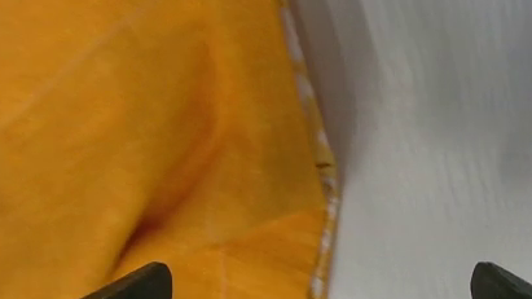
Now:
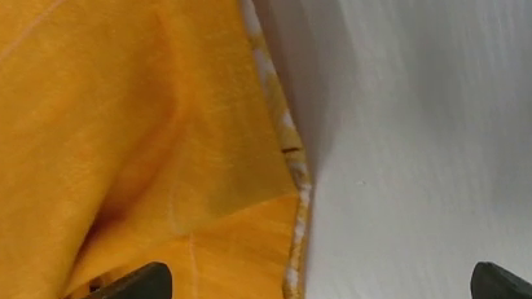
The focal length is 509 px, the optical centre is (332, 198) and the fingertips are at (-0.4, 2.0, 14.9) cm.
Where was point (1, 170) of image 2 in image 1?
[50, 179]
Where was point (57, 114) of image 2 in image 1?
[106, 129]
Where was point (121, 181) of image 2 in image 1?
[160, 192]
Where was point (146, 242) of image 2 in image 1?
[183, 249]
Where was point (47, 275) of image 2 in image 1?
[88, 278]
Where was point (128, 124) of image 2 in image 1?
[172, 140]
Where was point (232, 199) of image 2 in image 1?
[264, 211]
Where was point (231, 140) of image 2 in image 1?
[269, 155]
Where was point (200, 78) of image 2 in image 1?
[245, 99]
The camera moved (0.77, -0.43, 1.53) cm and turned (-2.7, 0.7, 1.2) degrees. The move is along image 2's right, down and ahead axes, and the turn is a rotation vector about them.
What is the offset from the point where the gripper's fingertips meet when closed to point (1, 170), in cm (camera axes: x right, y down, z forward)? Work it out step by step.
Same point in image 1: (50, 179)
Lens distortion: small
With the camera's turn undone = (50, 179) rotated by (2.7, -0.7, -1.2) degrees = (40, 161)
Shift in x = 40 − 1 = 39 px
Pixels from centre = 40 − 332 = -292 px
Depth = (focal length × move right − pixels from centre × move ahead) / shift = (509 × 0.77 − (-292) × 1.53) / 39 = (391.93 − (-446.76)) / 39 = 838.69 / 39 = 21.5 cm
Right of the camera ≈ -14.2 cm
Down from the camera ≈ -1.2 cm
Offset = (right, down, depth) − fingertips = (-14.2, -1.2, 21.5) − (-0.4, 2.0, 14.9) = (-13.8, -3.2, 6.6) cm
Would closing now pinch that exact spot? no
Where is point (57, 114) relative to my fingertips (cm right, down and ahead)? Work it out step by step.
Same point in image 1: (106, 129)
Lens distortion: small
With the camera's turn undone = (106, 129) rotated by (2.7, -0.7, -1.2) degrees = (95, 109)
Shift in x = 95 − 57 = 38 px
Pixels from centre = 95 − 332 = -237 px
Depth = (focal length × move right − pixels from centre × move ahead) / shift = (509 × 0.77 − (-237) × 1.53) / 38 = (391.93 − (-362.61)) / 38 = 754.54 / 38 = 19.9 cm
Right of the camera = (x − centre x) × depth / focal length = (57 − 332) × 19.9 / 509 = -10.8 cm
Down from the camera = (y − centre y) × depth / focal length = (114 − 198) × 19.9 / 509 = -3.3 cm
Offset = (right, down, depth) − fingertips = (-10.8, -3.3, 19.9) − (-0.4, 2.0, 14.9) = (-10.4, -5.3, 5.0) cm
Would closing now pinch that exact spot? no
